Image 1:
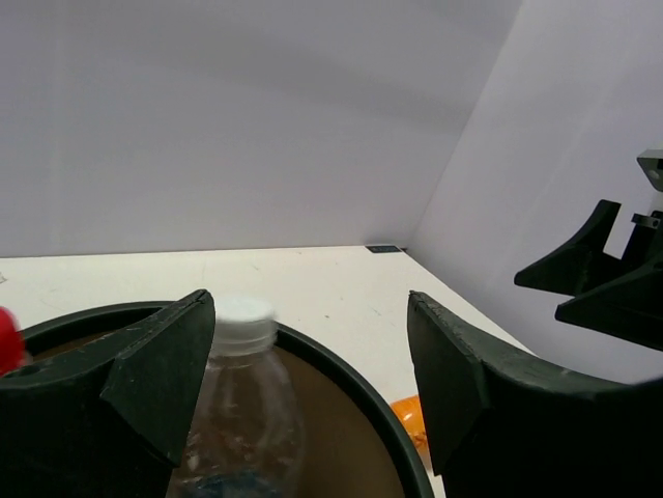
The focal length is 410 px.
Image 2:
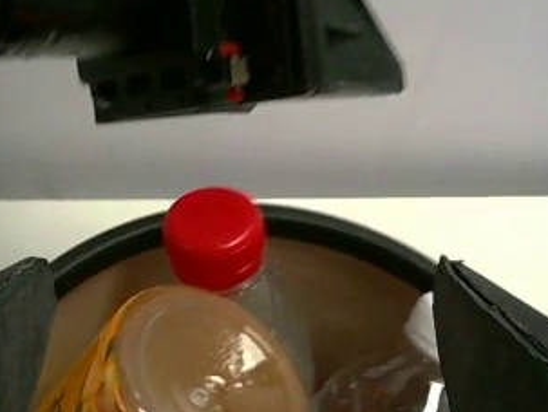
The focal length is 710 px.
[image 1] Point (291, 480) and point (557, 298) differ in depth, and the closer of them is point (291, 480).
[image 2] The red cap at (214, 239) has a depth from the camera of 22.1 centimetres.
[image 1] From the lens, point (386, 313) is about 76.2 centimetres away.
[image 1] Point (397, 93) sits 80.6 centimetres from the camera.
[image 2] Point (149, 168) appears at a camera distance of 62.6 centimetres.
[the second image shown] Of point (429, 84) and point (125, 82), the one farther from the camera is point (429, 84).
